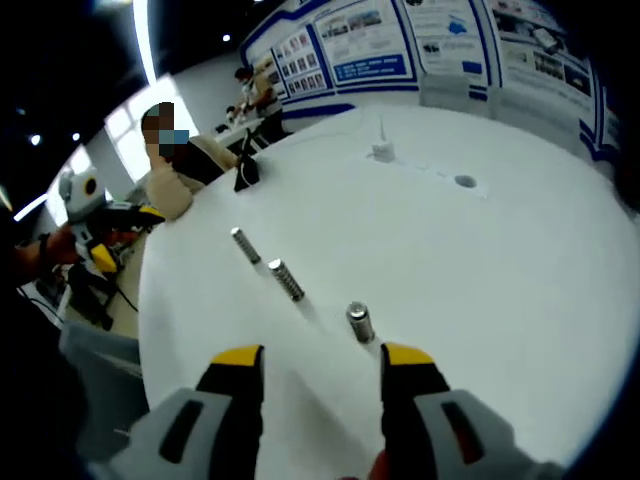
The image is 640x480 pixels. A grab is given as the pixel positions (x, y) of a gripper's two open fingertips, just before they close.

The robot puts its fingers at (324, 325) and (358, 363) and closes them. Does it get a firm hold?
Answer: No

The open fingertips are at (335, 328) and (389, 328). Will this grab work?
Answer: Yes

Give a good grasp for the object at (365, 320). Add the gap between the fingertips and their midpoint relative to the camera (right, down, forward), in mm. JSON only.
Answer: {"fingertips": [[340, 333], [384, 318]], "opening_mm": 37, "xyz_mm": [30, 62, 154]}

